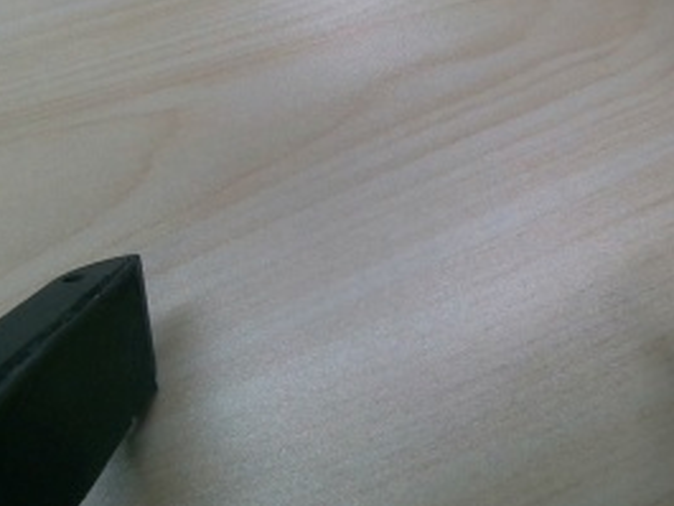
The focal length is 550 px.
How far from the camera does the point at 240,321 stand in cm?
10.7

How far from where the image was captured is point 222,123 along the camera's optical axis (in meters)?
0.126

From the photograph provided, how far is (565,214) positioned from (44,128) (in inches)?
4.60

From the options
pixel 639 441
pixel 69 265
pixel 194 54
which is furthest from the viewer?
pixel 194 54

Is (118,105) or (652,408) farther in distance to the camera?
(118,105)

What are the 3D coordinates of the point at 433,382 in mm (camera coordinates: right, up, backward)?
(18, -24, -100)

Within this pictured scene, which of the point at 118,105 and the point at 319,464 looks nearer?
the point at 319,464

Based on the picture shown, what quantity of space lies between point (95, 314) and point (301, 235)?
49 millimetres

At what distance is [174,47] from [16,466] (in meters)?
0.106

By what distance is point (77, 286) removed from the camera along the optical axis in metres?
0.075

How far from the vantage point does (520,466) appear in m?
0.093

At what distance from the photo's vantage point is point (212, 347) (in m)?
0.106

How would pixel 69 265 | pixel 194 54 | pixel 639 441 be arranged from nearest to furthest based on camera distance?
pixel 639 441 → pixel 69 265 → pixel 194 54

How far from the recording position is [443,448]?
0.313ft

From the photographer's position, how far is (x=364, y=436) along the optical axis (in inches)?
3.83

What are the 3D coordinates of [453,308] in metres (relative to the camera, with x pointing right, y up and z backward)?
(0.023, -0.011, -0.105)

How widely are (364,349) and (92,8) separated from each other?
11.3 centimetres

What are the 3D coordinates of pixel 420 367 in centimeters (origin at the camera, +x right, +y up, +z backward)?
(1.5, -2.1, -10.1)

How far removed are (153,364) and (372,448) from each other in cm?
4.1

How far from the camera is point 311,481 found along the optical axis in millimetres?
95

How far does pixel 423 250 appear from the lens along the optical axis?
0.111m

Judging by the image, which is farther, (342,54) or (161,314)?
(342,54)

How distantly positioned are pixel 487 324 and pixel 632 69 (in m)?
0.075
